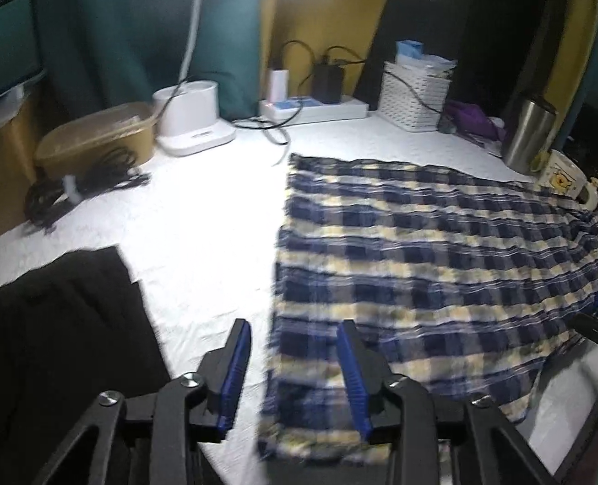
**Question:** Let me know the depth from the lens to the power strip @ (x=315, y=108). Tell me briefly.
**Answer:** It's roughly 0.419 meters from the lens.

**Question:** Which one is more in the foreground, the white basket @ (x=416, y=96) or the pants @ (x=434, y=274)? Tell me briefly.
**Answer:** Should be the pants.

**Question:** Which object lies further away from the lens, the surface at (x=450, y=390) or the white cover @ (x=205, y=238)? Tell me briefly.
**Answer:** The farther one is the white cover @ (x=205, y=238).

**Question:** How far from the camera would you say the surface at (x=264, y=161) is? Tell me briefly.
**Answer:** Around 0.327 meters.

